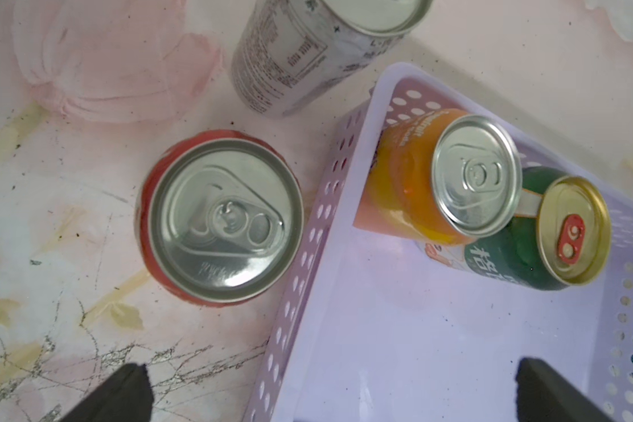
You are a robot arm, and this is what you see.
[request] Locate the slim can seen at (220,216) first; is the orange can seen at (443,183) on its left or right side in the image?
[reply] right
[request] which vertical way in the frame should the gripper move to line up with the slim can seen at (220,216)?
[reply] up
